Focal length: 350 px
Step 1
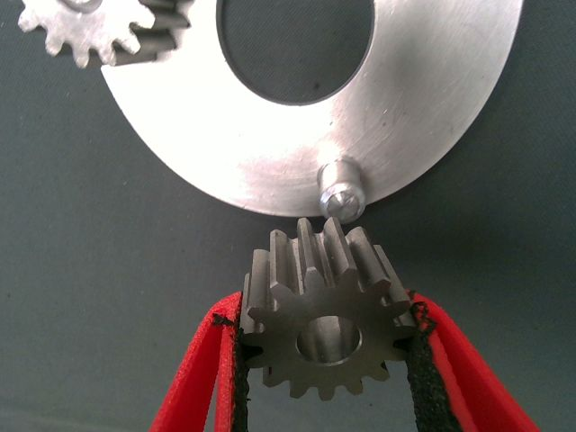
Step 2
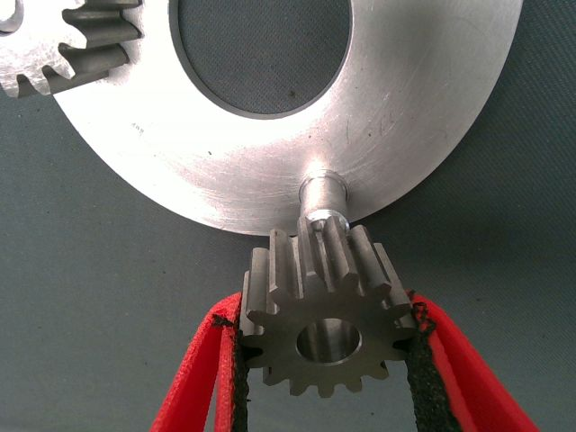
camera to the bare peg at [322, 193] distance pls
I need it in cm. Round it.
The bare peg at [322, 193] has a depth from the camera of 11 centimetres.
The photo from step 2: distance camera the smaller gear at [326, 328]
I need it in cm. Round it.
Seen from the camera, the smaller gear at [326, 328] lies at a depth of 9 centimetres.
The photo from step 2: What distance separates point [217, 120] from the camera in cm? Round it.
From the lens, point [217, 120] is about 11 centimetres away.
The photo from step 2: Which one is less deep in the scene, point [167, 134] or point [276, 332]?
Of point [167, 134] and point [276, 332], the shallower in depth is point [276, 332].
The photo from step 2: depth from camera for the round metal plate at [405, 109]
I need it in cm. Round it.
The distance between the camera and the round metal plate at [405, 109] comes out to 11 centimetres.
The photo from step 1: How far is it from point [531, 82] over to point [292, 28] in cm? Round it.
The segment joining point [531, 82] and point [292, 28] has a length of 9 centimetres.
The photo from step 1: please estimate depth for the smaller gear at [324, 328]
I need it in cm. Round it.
The range from the camera to the smaller gear at [324, 328] is 9 centimetres.
